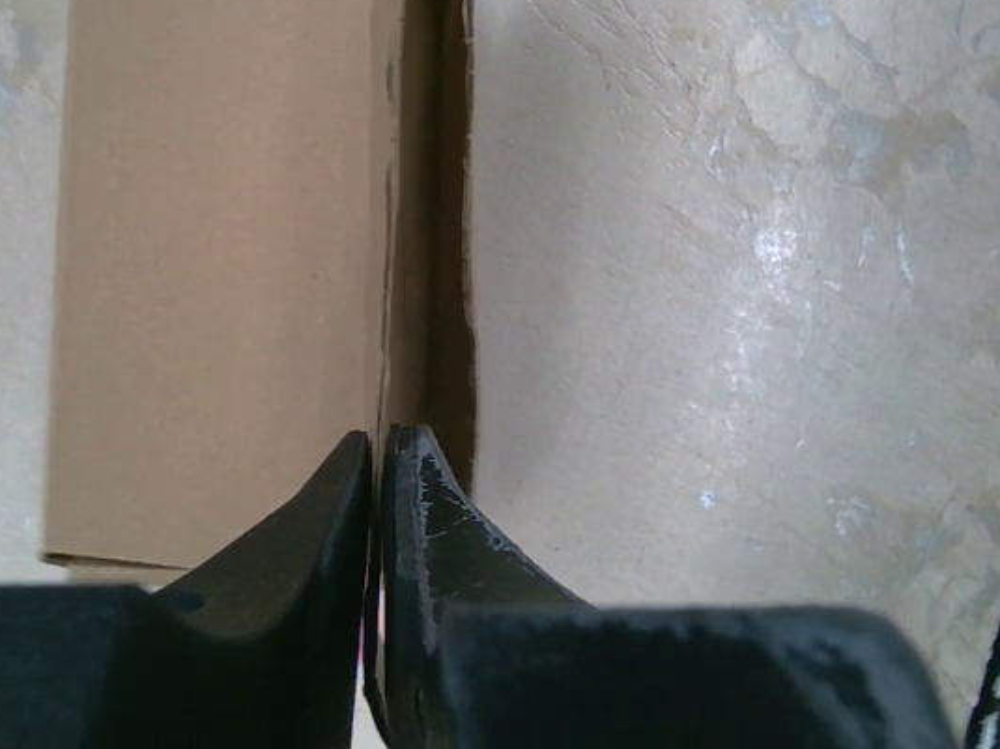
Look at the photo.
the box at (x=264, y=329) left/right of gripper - left
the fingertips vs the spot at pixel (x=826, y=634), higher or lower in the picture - higher
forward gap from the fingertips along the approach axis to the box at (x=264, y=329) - 3.7 centimetres
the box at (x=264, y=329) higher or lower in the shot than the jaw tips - higher
